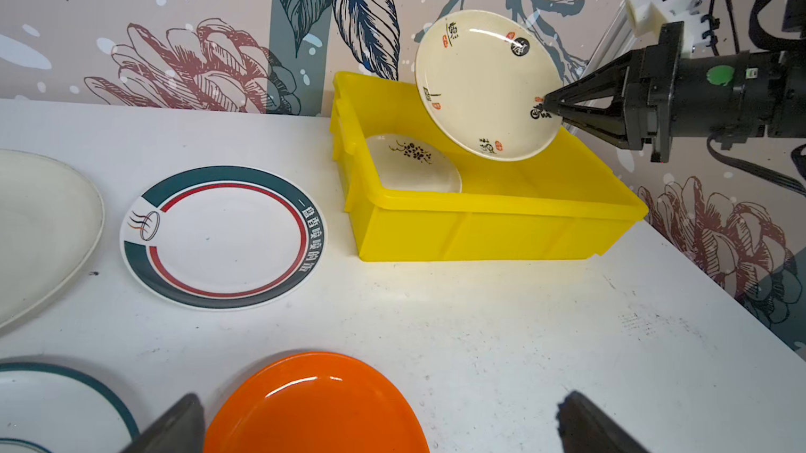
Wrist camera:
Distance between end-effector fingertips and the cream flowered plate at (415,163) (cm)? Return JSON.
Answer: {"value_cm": 43.6}
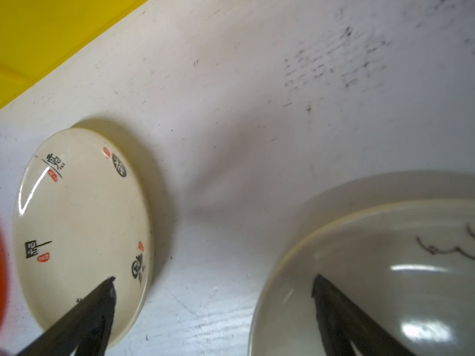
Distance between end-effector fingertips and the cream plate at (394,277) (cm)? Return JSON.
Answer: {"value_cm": 8.1}
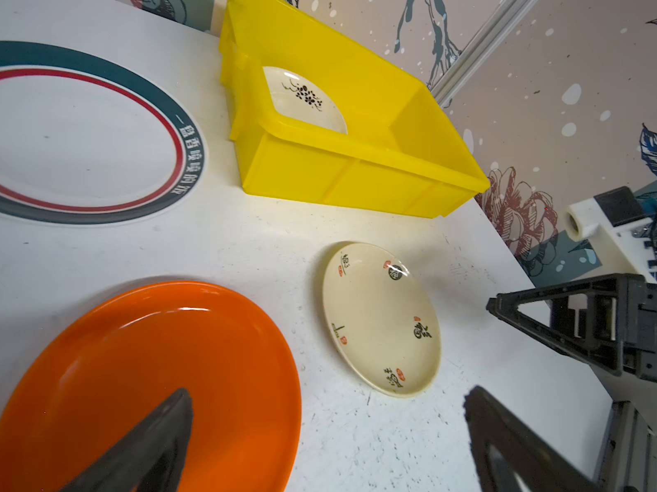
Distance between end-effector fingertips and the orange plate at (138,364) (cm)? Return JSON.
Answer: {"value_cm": 13.9}
